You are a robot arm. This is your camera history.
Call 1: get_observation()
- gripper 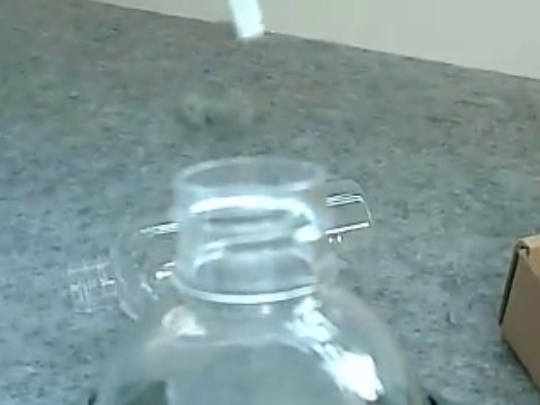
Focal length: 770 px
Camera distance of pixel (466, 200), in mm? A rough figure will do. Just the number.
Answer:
352
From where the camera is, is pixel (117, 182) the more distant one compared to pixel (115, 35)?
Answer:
No.
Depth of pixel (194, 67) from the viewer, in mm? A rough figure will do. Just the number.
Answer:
458
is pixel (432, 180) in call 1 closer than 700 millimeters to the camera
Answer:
Yes.
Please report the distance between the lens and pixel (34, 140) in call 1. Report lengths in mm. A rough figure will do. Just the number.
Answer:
394
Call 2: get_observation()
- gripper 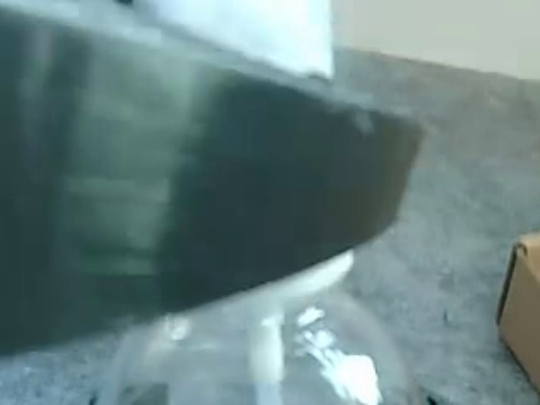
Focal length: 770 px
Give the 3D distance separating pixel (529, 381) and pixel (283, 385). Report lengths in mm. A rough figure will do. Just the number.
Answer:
199
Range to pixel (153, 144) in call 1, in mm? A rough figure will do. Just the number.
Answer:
392
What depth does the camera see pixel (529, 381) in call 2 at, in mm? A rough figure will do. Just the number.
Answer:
264
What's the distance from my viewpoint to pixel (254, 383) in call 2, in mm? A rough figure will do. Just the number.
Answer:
90
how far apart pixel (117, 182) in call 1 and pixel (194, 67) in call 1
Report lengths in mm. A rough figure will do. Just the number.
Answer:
119
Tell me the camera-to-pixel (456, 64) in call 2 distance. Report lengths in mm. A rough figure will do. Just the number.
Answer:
460
